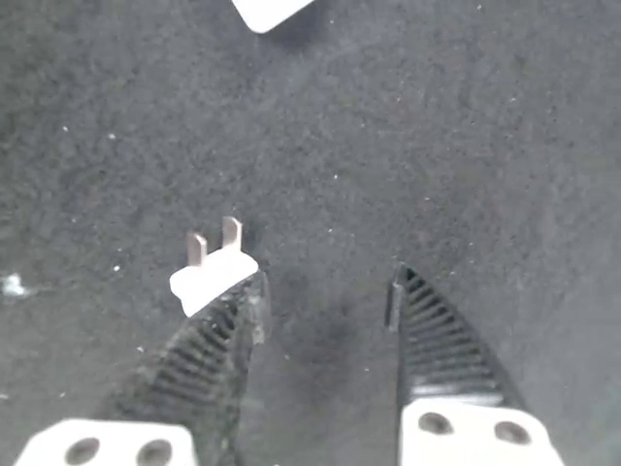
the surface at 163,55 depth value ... 11.7 cm
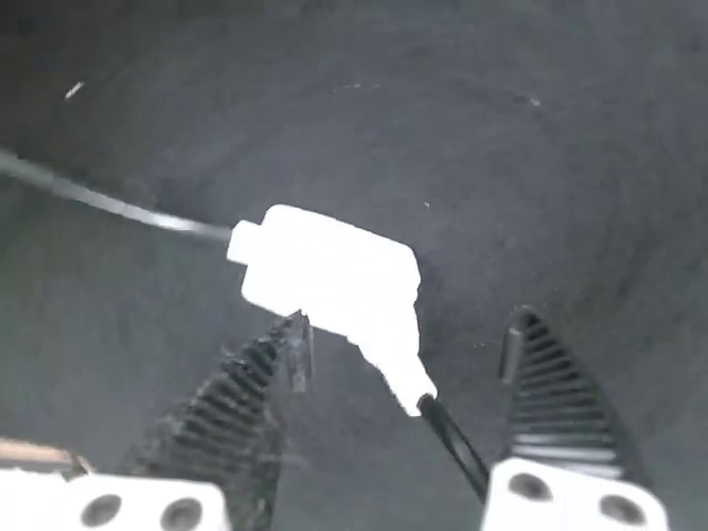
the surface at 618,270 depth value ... 17.1 cm
